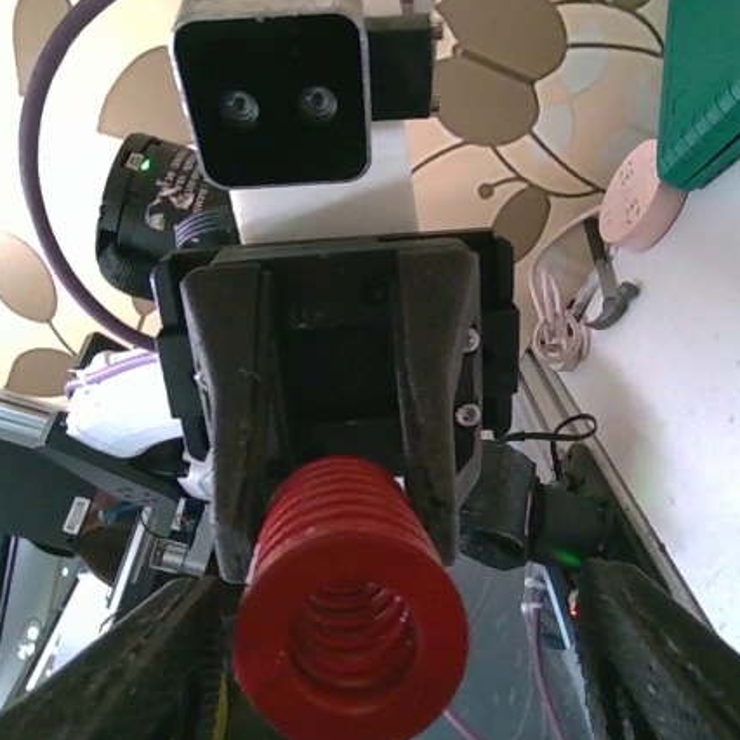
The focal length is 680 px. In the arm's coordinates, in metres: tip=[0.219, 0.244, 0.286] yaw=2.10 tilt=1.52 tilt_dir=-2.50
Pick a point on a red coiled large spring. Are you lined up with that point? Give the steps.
Red coiled large spring: pixel (353, 615)
Going straight down, the gripper lands at: (387, 601)
Gap right in the picture ≈ -0.001 m
Gap up in the picture ≈ -0.003 m
Picture right, in the arm's axes = (cos(yaw), sin(yaw)) = (cos(2.10), sin(2.10)) = (-0.505, 0.863)
Picture up, in the arm's axes = (-sin(yaw), cos(yaw)) = (-0.863, -0.505)
Move = gap right × picture right + gap up × picture up = -0.001 × (-0.505, 0.863) + (-0.003) × (-0.863, -0.505) = (0.003, 0.001) m
New position = tip + move = (0.219, 0.244) + (0.003, 0.001) = (0.222, 0.245) m
Distance to move = √(0.003² + 0.001²) = 0.003 m
Lined up (within 0.02 m)? 0.003 < 0.02, so yes
